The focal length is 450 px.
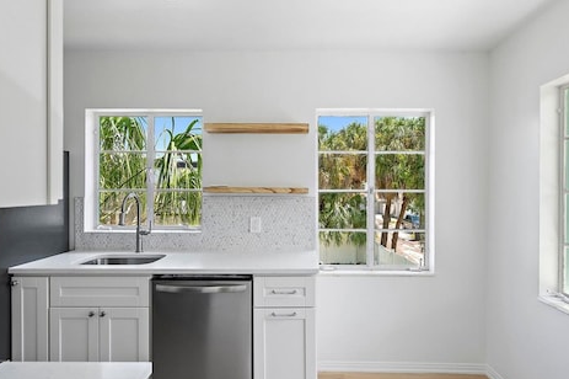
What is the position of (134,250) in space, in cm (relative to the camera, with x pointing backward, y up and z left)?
(-349, -46, 114)

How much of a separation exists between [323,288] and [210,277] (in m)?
1.07

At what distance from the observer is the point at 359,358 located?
3.42m

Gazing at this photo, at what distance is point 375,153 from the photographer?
11.6ft

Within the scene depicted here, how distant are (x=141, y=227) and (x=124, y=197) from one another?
0.92 feet

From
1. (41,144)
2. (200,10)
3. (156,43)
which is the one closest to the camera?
(41,144)

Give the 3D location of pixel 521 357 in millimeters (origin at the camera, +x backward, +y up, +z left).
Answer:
(-2809, -1062, -1504)

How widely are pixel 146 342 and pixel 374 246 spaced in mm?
1802

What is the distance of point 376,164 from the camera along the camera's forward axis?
11.7 feet

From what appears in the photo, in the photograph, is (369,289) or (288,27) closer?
(288,27)

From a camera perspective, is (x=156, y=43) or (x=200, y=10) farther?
(x=156, y=43)

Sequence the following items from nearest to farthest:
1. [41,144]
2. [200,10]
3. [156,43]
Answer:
[41,144] → [200,10] → [156,43]

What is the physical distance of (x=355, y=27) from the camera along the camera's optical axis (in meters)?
2.89

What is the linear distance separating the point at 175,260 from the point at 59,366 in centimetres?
176

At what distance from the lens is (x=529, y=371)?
2713mm

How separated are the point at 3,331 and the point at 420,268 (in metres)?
2.81

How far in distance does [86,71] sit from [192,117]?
33.6 inches

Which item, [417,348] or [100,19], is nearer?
[100,19]

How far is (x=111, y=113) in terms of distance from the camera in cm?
359

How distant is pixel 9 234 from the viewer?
259 centimetres

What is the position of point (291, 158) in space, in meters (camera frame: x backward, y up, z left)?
(-3.41, 0.24, -0.06)

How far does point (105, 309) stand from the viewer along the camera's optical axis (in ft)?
8.96

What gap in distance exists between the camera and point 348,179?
357 cm
